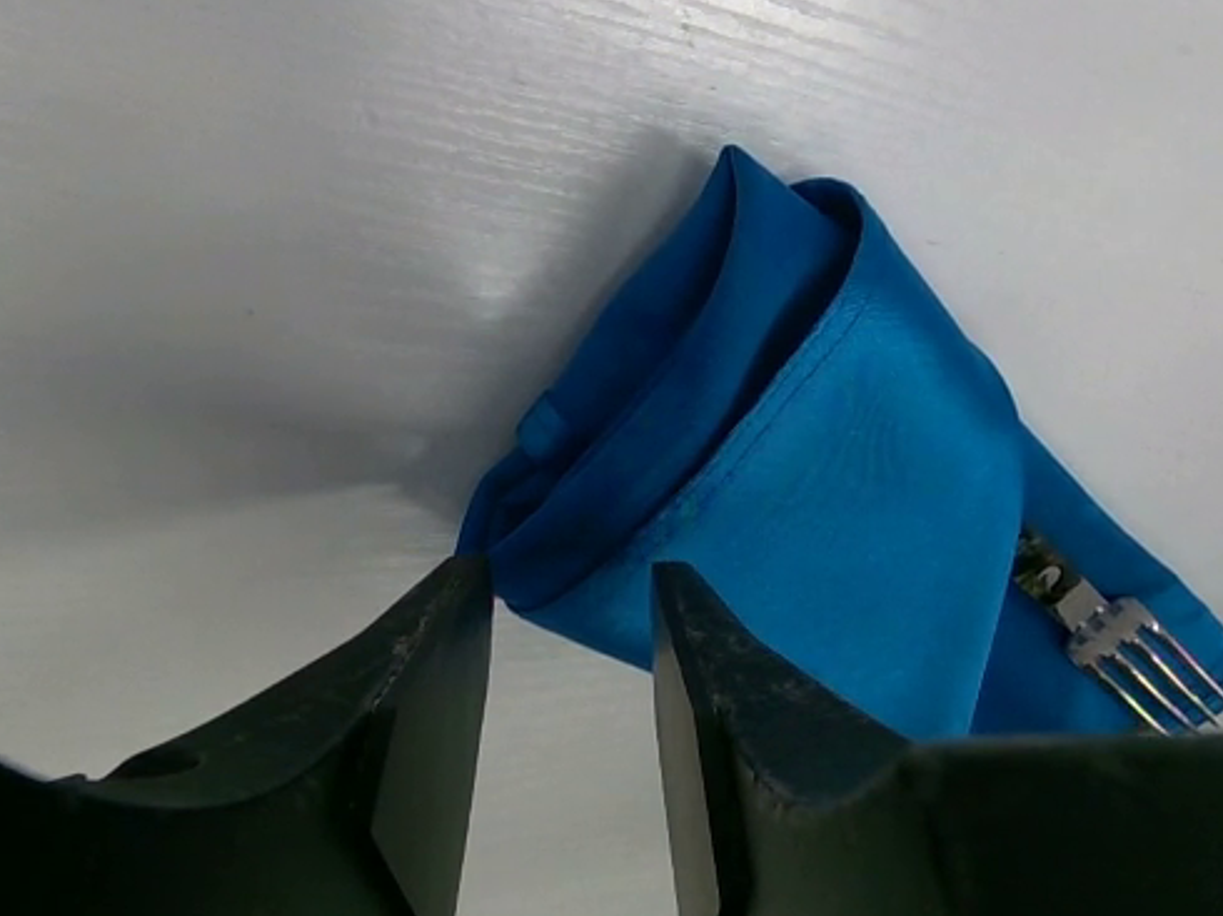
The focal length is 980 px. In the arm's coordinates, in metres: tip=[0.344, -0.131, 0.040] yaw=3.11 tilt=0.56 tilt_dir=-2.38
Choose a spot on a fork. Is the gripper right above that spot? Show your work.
Fork: pixel (1116, 642)
Going straight down, the gripper lands at: (550, 549)
Offset right in the image ≈ 0.161 m
Offset up in the image ≈ -0.078 m
Image right, in the arm's axes = (cos(yaw), sin(yaw)) = (cos(3.11), sin(3.11)) = (-1.000, 0.032)
Image up, in the arm's axes = (-sin(yaw), cos(yaw)) = (-0.032, -1.000)
Move = offset right · image right + offset up · image up = 0.161 · (-1.000, 0.032) + (-0.078) · (-0.032, -1.000) = (-0.159, 0.083) m
Goal = tip + move = (0.344, -0.131) + (-0.159, 0.083) = (0.185, -0.048) m
Length of the move = √((-0.159)² + 0.083²) = 0.179 m
Lined up (within 0.02 m)? 0.179 ≥ 0.02, so no
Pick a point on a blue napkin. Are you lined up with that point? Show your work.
Blue napkin: pixel (774, 418)
Going straight down, the gripper lands at: (550, 549)
Offset right in the image ≈ 0.035 m
Offset up in the image ≈ 0.020 m
Image right, in the arm's axes = (cos(yaw), sin(yaw)) = (cos(3.11), sin(3.11)) = (-1.000, 0.032)
Image up, in the arm's axes = (-sin(yaw), cos(yaw)) = (-0.032, -1.000)
Move = offset right · image right + offset up · image up = 0.035 · (-1.000, 0.032) + 0.020 · (-0.032, -1.000) = (-0.036, -0.019) m
Goal = tip + move = (0.344, -0.131) + (-0.036, -0.019) = (0.308, -0.150) m
Length of the move = √((-0.036)² + (-0.019)²) = 0.041 m
Lined up (within 0.02 m)? 0.041 ≥ 0.02, so no
